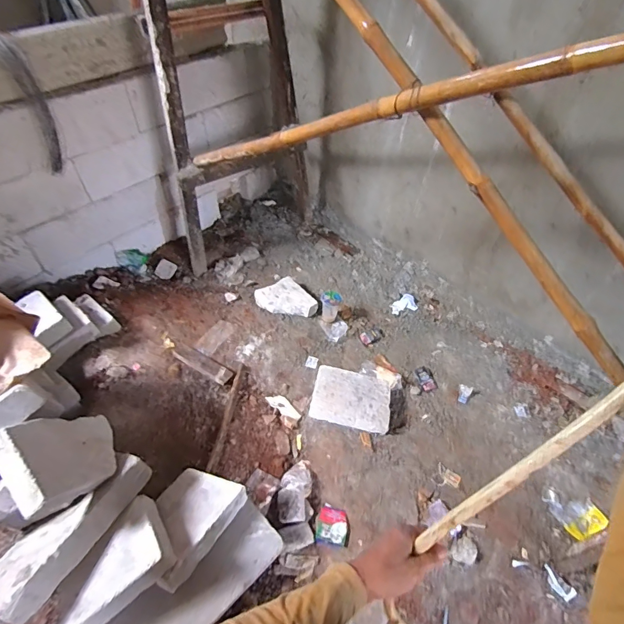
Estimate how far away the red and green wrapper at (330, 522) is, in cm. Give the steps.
Edges: (328, 504), (328, 545)
Physical span ≈ 13.5 cm
Span in the image = 545 - 504 = 41 px
Focal length ≈ 400 px
Depth = focal length · physical span / span in the image = 400 · 13.5 / 41 = 131.7 cm
